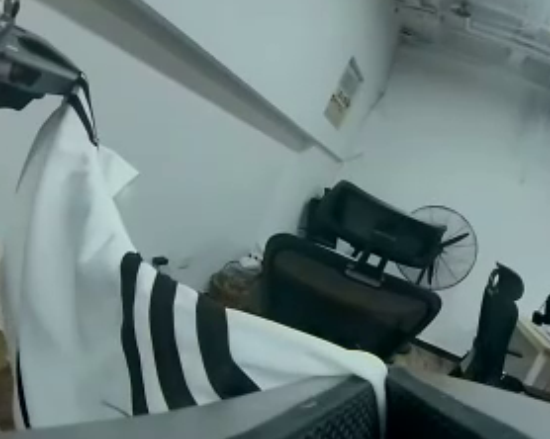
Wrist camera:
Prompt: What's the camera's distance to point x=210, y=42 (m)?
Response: 1.291

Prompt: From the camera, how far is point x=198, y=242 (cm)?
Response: 208.3

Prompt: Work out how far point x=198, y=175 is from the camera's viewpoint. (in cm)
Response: 185.0

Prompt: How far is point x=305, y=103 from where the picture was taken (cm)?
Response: 210.5

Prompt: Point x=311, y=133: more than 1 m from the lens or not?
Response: yes

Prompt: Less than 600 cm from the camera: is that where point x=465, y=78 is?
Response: yes

